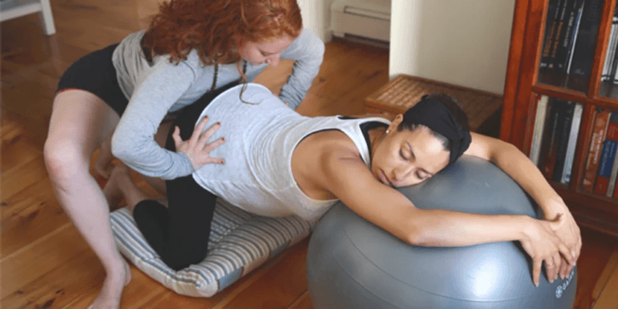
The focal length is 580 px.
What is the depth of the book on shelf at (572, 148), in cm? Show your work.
Opposite edges: (579, 103), (564, 183)
Actual size ≈ 23.7 cm
Size in pixels = √((579 - 564)² + (183 - 103)²) = 81 px
Distance from the camera = focal length × actual size / size in pixels = 580 × 23.7 / 81 = 169.7 cm
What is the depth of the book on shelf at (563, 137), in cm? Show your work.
Opposite edges: (568, 102), (555, 182)
Actual size ≈ 23.8 cm
Size in pixels = √((568 - 555)² + (182 - 102)²) = 81 px
Distance from the camera = focal length × actual size / size in pixels = 580 × 23.8 / 81 = 170.4 cm
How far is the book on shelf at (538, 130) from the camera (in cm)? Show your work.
Opposite edges: (544, 95), (532, 162)
Actual size ≈ 20.3 cm
Size in pixels = √((544 - 532)² + (162 - 95)²) = 68 px
Distance from the camera = focal length × actual size / size in pixels = 580 × 20.3 / 68 = 173.1 cm
